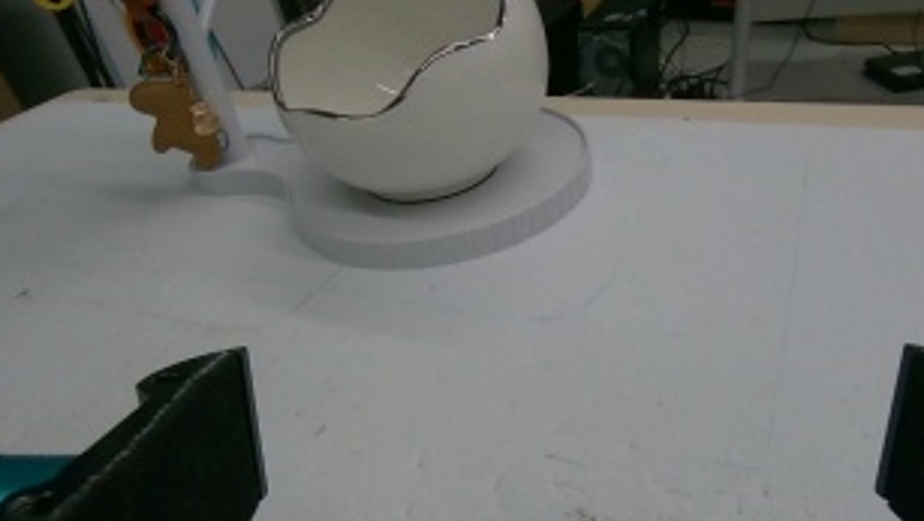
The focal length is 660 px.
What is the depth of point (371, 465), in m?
0.220
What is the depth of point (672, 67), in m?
2.057
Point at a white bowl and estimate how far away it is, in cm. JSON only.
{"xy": [422, 82], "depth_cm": 26.5}
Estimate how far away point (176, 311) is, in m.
0.309
